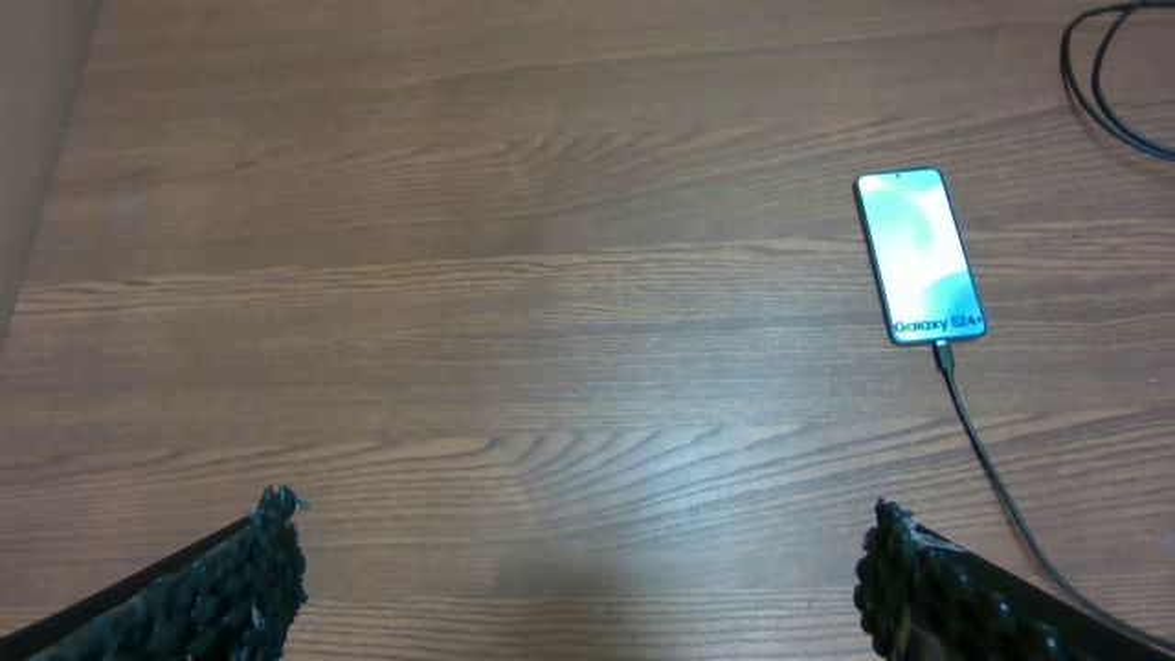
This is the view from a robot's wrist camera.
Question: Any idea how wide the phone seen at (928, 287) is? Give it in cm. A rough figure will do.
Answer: 8 centimeters

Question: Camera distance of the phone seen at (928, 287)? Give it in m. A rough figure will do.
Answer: 0.49 meters

